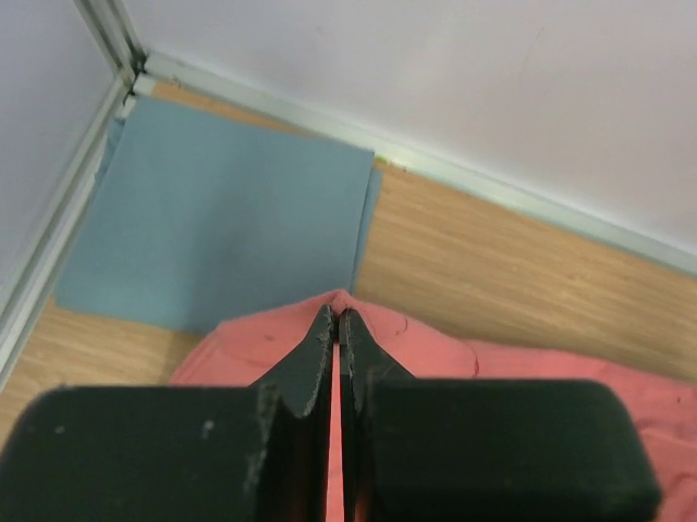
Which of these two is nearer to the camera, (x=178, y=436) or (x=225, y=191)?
(x=178, y=436)

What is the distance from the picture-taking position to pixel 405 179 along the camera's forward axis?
47.7 centimetres

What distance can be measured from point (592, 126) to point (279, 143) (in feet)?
0.974

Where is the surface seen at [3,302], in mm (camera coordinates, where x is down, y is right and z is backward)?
(36, -319, -389)

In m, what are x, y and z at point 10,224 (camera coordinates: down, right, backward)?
(-0.037, -0.320, -0.399)

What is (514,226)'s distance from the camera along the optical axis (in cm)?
48.7

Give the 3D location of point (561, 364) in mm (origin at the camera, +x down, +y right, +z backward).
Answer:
(101, 211, -423)

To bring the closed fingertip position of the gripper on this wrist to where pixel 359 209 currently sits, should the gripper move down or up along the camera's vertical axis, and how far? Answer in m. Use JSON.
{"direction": "up", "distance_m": 0.073}

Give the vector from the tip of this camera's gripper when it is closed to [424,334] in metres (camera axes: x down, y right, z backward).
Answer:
(0.046, 0.071, -0.237)

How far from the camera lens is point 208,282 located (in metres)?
0.398

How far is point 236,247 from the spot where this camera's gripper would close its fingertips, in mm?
282

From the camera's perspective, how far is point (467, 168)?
19.56 inches

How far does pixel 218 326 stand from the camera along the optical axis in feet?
1.243

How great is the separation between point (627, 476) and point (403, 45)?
1.270 ft

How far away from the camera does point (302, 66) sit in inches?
16.79

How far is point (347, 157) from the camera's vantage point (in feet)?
1.460

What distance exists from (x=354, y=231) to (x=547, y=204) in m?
0.246

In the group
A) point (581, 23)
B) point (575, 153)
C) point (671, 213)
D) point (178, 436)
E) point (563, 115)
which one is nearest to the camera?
point (178, 436)

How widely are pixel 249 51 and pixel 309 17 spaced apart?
0.093 m

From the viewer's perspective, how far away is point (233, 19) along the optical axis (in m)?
0.393

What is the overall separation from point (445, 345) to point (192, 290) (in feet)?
0.786

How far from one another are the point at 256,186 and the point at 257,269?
0.084 metres

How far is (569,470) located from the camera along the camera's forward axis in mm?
30

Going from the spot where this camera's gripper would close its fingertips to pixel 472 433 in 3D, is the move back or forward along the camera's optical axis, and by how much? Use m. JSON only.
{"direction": "back", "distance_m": 0.118}

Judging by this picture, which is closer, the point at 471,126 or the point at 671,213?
the point at 471,126

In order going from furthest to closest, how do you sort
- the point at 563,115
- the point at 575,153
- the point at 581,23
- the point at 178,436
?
the point at 575,153 → the point at 563,115 → the point at 581,23 → the point at 178,436

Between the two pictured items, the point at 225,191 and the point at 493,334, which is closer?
the point at 225,191
